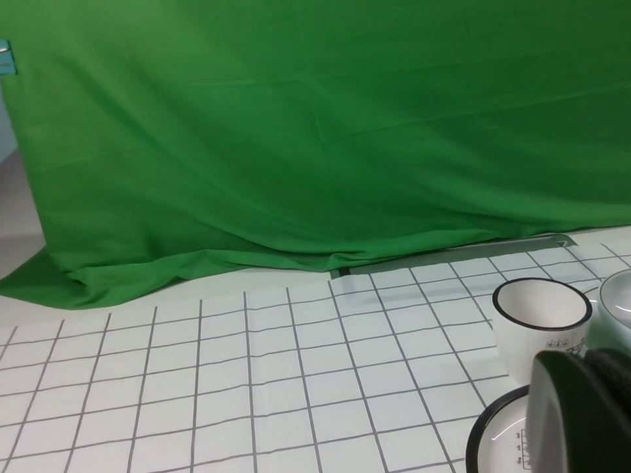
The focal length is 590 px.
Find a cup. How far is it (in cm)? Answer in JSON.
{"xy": [537, 311], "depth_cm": 51.9}
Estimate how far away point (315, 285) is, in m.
0.67
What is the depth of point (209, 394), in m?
0.52
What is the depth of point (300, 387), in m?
0.52
